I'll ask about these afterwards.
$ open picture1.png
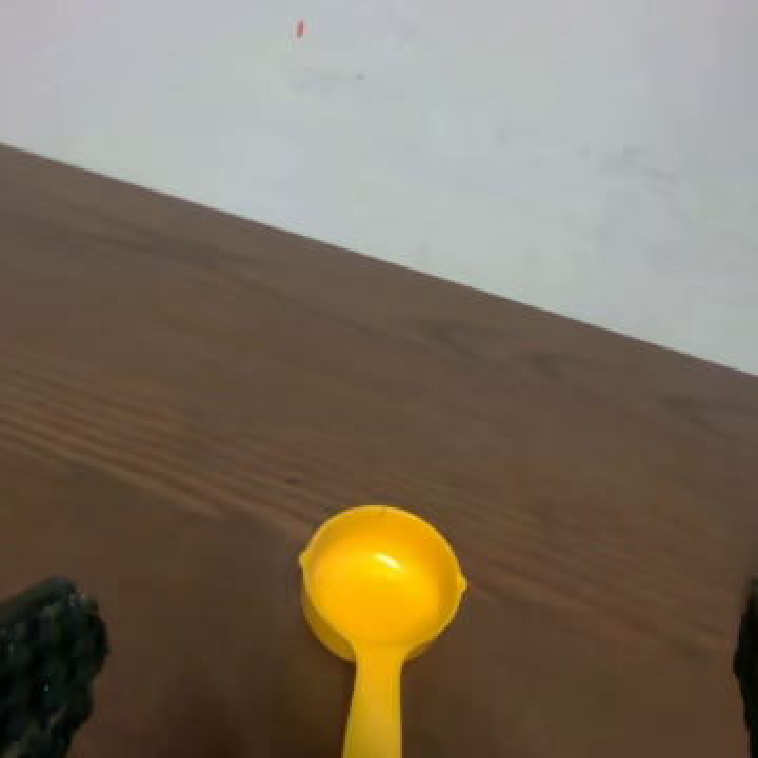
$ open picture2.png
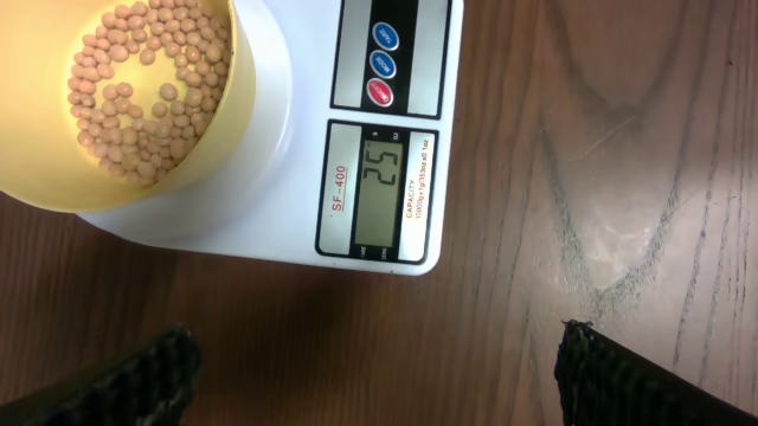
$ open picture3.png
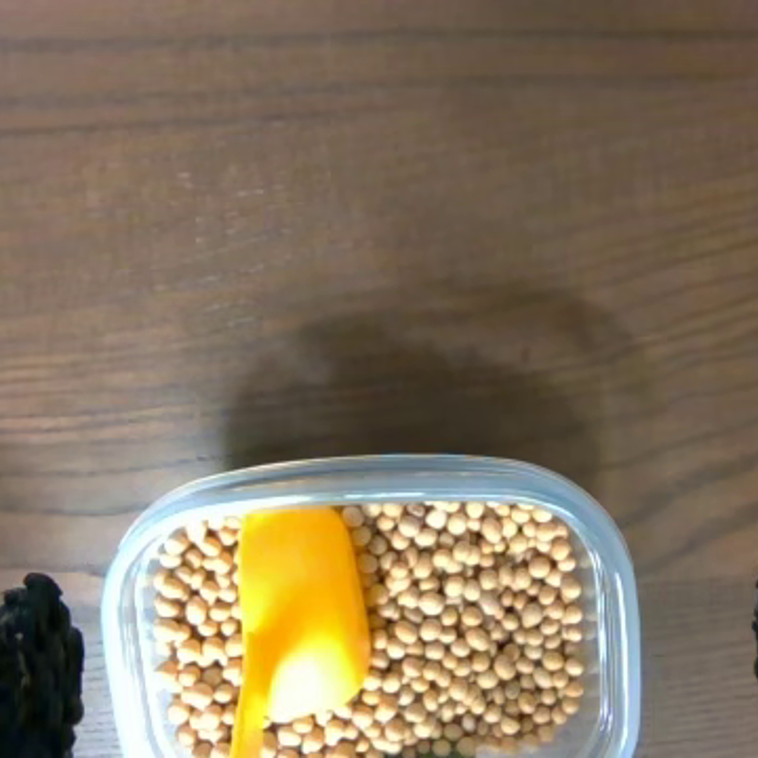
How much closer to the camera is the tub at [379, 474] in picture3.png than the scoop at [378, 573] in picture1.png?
106 millimeters
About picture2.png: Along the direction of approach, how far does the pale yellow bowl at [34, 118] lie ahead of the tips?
approx. 97 millimeters
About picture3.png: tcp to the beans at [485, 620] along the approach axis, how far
approx. 99 millimeters
